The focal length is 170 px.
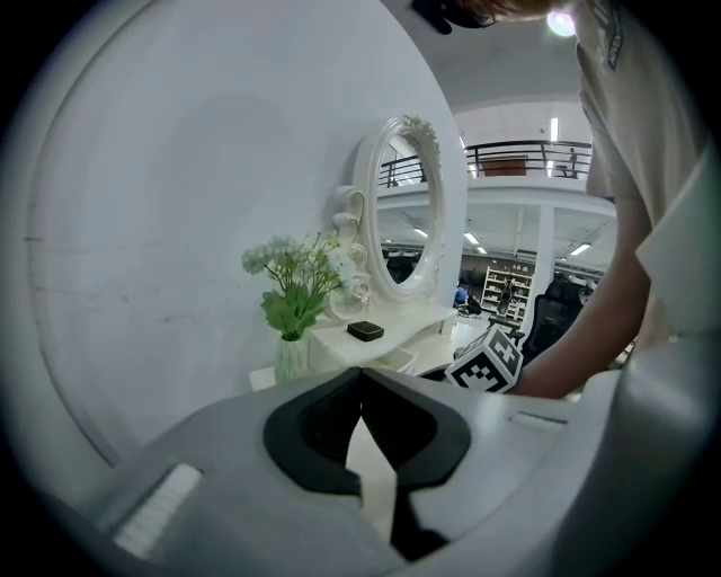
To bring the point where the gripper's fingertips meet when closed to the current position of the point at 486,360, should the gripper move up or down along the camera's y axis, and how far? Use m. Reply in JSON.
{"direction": "down", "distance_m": 0.035}

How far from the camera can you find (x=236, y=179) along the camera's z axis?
0.241m

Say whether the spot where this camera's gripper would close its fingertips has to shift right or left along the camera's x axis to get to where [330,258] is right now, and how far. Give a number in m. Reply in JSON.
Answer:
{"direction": "left", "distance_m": 0.048}

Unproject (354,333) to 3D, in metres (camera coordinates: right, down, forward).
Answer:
(-0.015, 0.106, 0.379)

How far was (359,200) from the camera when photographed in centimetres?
37.0

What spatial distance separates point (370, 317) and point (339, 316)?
130 millimetres

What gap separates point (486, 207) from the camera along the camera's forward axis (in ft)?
8.800

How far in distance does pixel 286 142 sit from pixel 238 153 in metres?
0.107

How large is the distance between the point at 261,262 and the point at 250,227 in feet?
0.482

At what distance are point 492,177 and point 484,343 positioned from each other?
3.610 metres

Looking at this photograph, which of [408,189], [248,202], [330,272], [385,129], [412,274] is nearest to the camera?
[330,272]

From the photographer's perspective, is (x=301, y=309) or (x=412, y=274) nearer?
(x=301, y=309)

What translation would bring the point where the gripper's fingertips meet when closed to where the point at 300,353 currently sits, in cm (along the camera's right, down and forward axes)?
(-10.4, 5.3, 14.2)

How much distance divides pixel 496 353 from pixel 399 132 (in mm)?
646

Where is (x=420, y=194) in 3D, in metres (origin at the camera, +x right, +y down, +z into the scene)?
(0.265, -0.409, 0.676)

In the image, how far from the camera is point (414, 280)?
28.01 inches

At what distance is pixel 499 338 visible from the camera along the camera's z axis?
0.193 metres

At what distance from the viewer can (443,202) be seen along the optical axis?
718mm

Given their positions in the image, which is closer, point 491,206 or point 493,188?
point 493,188

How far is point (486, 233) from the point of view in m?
3.986

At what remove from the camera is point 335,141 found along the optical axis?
352 mm

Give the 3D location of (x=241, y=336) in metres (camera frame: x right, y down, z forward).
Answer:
(-0.247, 0.104, 0.304)

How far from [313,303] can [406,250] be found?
0.518m

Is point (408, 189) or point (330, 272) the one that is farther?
point (408, 189)

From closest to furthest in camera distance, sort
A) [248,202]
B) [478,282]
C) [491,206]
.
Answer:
1. [248,202]
2. [491,206]
3. [478,282]

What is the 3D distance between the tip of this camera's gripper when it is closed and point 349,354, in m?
0.208

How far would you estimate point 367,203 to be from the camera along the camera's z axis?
1.271ft
